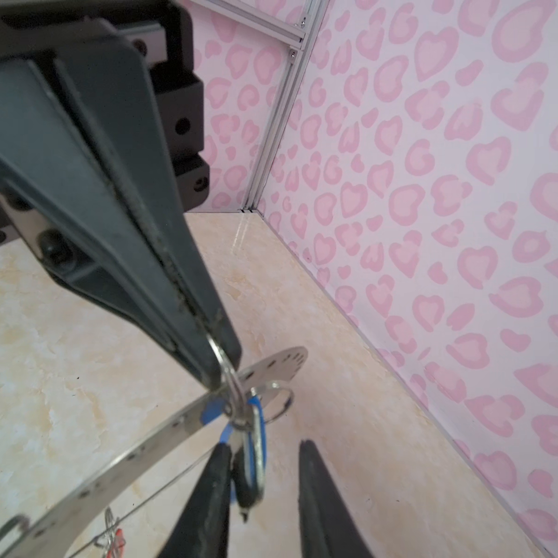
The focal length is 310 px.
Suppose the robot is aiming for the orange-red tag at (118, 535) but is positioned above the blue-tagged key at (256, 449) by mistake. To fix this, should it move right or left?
Left.
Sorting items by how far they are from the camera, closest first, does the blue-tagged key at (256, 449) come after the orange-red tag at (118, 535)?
No.
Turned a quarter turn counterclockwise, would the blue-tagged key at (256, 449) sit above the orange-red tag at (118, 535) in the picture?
Yes.
